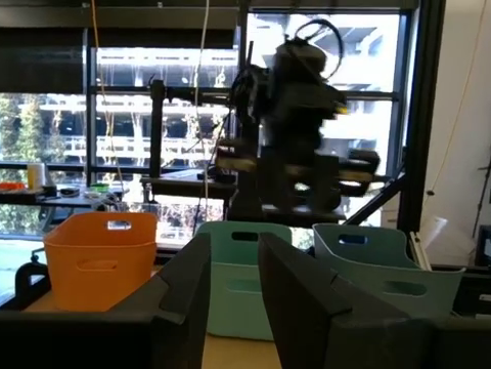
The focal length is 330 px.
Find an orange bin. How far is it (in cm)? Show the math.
Location: (104, 281)
Endpoints: (47, 261), (153, 261)
Apparent size = 153 - 47 = 106 px
Physical size: about 17.2 cm
Depth = focal length * physical size / apparent size = 330 * 17.2 / 106 = 53.5 cm
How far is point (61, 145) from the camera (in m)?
3.219
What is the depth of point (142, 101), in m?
3.157
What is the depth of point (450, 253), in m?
3.112
